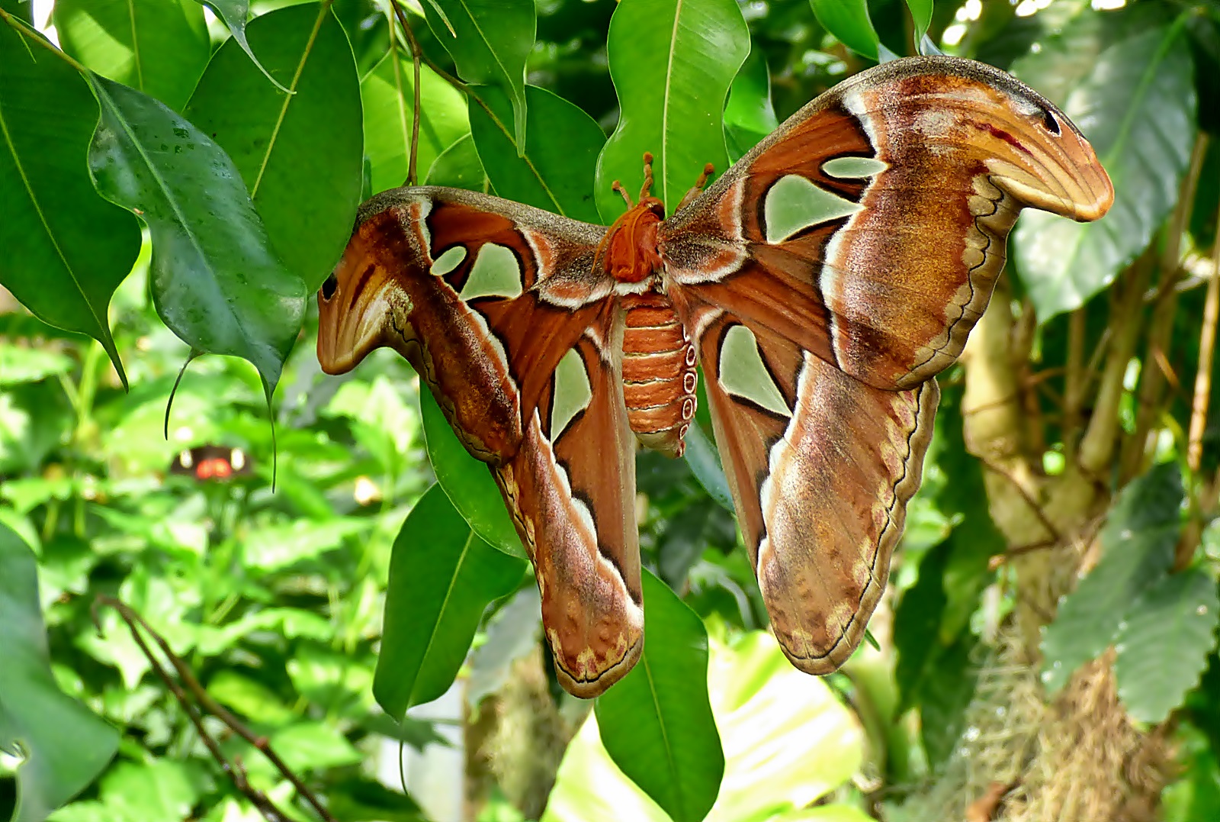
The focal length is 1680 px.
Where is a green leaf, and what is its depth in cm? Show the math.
Location: (197, 233)
Edge pixels: (101, 77), (277, 380)
Span in pixels = √((277 - 101)² + (380 - 77)²) = 350 px
Physical span ≈ 9.0 cm
Distance = focal length · physical span / span in pixels = 1680 · 9.0 / 350 = 43.2 cm
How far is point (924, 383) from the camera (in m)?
0.454
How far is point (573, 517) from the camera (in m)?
0.485
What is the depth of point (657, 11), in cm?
48.0
